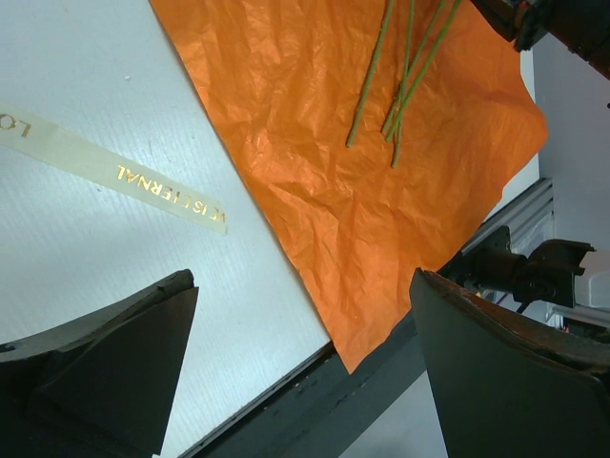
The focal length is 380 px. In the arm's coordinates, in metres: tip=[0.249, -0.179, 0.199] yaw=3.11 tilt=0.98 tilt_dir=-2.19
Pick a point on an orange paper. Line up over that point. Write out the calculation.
Orange paper: pixel (276, 67)
Where the gripper would land: (154, 235)
Gap right in the image ≈ 0.110 m
Gap up in the image ≈ 0.145 m
Image right, in the arm's axes = (cos(yaw), sin(yaw)) = (cos(3.11), sin(3.11)) = (-1.000, 0.032)
Image up, in the arm's axes = (-sin(yaw), cos(yaw)) = (-0.032, -1.000)
Move = gap right * image right + gap up * image up = 0.110 * (-1.000, 0.032) + 0.145 * (-0.032, -1.000) = (-0.115, -0.141) m
New position = tip + move = (0.249, -0.179) + (-0.115, -0.141) = (0.134, -0.320) m
Distance to move = sqrt((-0.115)^2 + (-0.141)^2) = 0.182 m
Lined up before moving (within 0.02 m)? 0.182 >= 0.02, so no
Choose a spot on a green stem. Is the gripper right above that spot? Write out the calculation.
Green stem: pixel (356, 116)
Where the gripper would land: (154, 235)
Gap right in the image ≈ 0.216 m
Gap up in the image ≈ 0.113 m
Image right, in the arm's axes = (cos(yaw), sin(yaw)) = (cos(3.11), sin(3.11)) = (-1.000, 0.032)
Image up, in the arm's axes = (-sin(yaw), cos(yaw)) = (-0.032, -1.000)
Move = gap right * image right + gap up * image up = 0.216 * (-1.000, 0.032) + 0.113 * (-0.032, -1.000) = (-0.220, -0.106) m
New position = tip + move = (0.249, -0.179) + (-0.220, -0.106) = (0.029, -0.285) m
Distance to move = sqrt((-0.220)^2 + (-0.106)^2) = 0.244 m
Lined up (within 0.02 m)? 0.244 >= 0.02, so no
